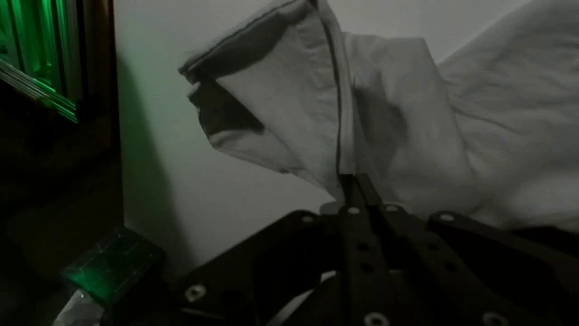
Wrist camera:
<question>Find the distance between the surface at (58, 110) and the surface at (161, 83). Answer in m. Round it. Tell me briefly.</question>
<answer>About 0.18m, straight-line.</answer>
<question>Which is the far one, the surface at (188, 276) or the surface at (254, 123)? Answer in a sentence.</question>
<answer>The surface at (254, 123) is further away.</answer>
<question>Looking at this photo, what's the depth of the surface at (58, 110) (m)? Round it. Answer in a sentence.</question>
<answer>It's roughly 0.48m from the lens.</answer>
